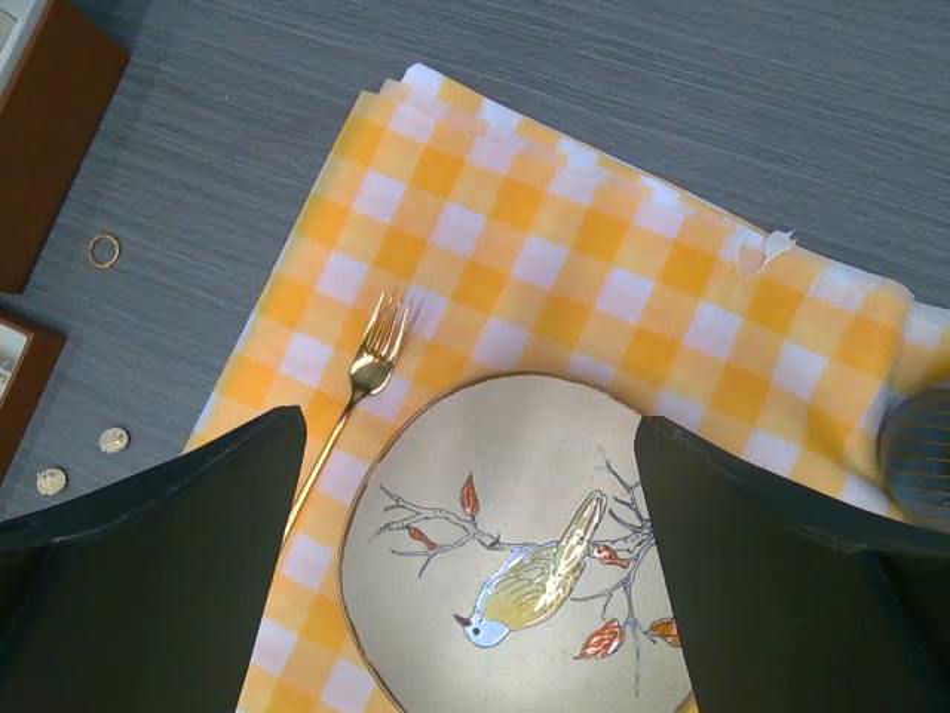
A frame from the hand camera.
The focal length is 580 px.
The remaining forward travel before the fingers are even with the bird plate at (502,587) is 0.8 inches.
The forward distance from the fingertips along the gripper's axis to the brown jewelry box at (40,349) is 5.6 inches.
The gripper's remaining advance to be level with the orange check cloth at (539,253) is 6.8 inches.
